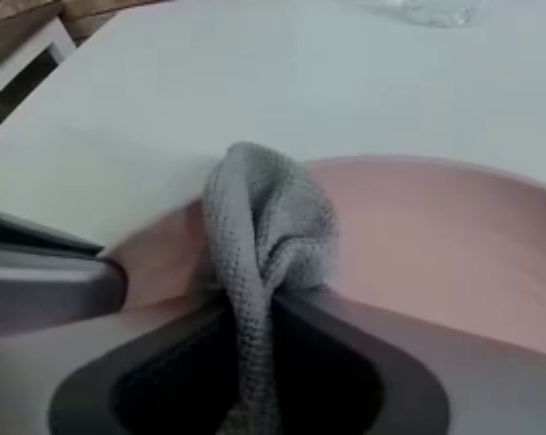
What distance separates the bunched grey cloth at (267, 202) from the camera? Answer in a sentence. I'd estimate 10.8 cm.
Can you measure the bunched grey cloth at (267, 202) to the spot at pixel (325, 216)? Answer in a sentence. It comes to 2.2 cm.
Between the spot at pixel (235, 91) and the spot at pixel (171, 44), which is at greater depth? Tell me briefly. The spot at pixel (171, 44), by depth.
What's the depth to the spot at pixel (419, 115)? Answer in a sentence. The camera is 15.8 cm from the spot at pixel (419, 115).
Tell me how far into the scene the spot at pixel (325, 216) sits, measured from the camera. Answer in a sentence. I'd say 11.3 cm.
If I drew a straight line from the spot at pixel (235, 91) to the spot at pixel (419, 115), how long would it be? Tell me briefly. 12.2 cm
